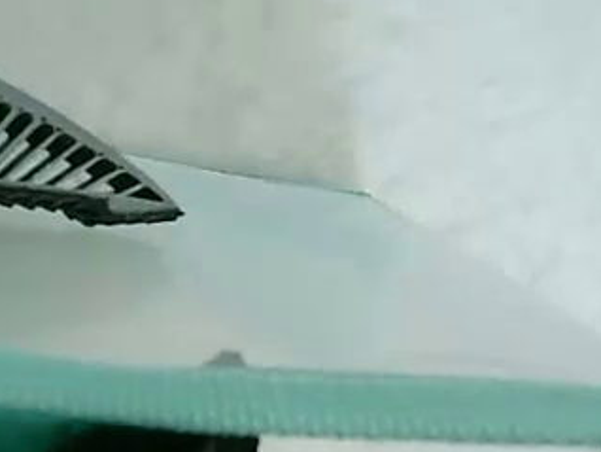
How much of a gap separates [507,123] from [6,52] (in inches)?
6.81

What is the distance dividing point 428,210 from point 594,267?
6.6 centimetres

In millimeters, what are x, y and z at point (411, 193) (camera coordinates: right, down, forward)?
(38, -11, 306)

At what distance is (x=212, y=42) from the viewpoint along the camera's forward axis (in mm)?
284

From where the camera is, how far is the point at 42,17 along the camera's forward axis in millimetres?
268

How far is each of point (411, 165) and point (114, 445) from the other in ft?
0.70

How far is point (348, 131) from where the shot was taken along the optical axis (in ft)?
0.98

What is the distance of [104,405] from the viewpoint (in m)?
0.10

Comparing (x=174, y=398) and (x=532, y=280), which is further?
(x=532, y=280)

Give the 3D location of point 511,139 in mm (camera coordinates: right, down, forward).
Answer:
(73, -30, 314)

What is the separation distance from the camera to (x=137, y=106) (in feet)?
0.92

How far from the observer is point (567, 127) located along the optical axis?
12.58 inches

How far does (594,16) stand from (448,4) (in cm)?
5.4

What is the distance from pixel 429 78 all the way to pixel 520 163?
45mm

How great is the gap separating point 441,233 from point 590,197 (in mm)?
57

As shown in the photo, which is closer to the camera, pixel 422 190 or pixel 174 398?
pixel 174 398

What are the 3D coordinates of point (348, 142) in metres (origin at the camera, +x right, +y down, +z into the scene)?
(0.016, -0.028, 0.298)

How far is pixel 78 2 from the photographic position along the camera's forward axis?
271 mm

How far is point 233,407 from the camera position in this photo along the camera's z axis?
104 millimetres

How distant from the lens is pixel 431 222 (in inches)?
12.13
